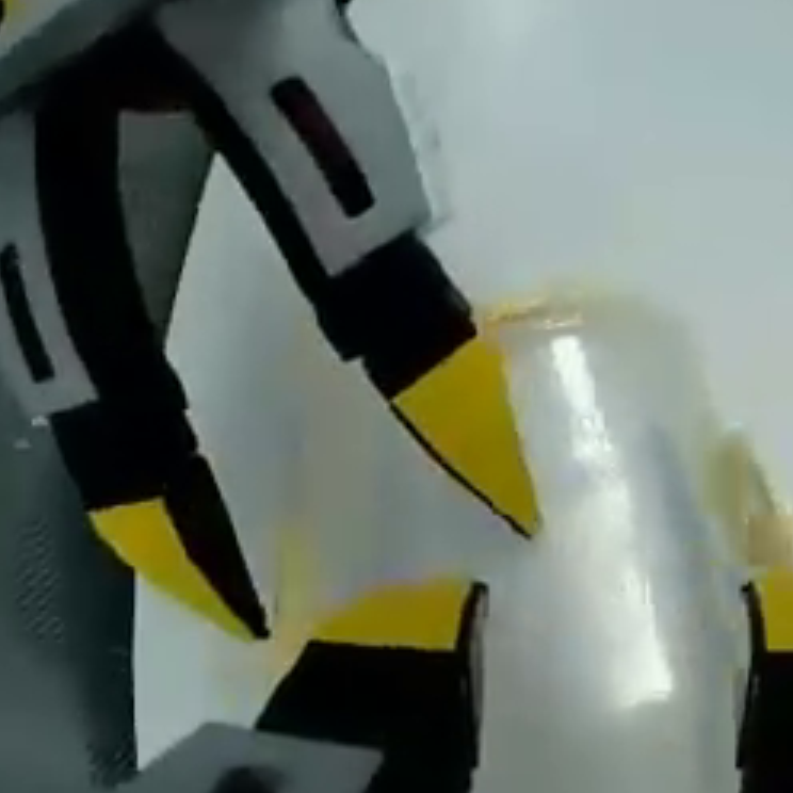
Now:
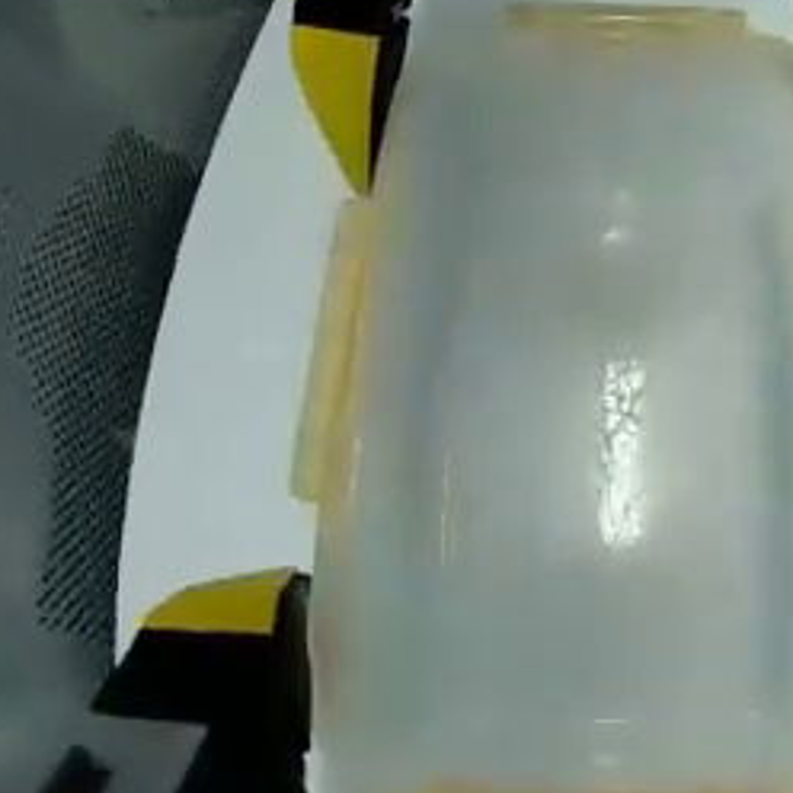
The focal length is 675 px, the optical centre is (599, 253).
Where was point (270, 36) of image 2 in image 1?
[191, 267]
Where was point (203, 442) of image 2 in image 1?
hidden
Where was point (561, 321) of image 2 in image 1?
hidden
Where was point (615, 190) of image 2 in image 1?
hidden
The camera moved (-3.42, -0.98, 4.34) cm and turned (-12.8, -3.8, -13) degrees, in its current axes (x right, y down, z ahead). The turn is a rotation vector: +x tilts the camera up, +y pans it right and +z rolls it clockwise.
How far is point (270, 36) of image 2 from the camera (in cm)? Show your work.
In image 1: (191, 267)
Lens distortion: too large to triangulate
Depth: about 26.0 cm
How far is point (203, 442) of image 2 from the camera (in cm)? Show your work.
In image 1: hidden, so can't triangulate
Depth: about 18.0 cm
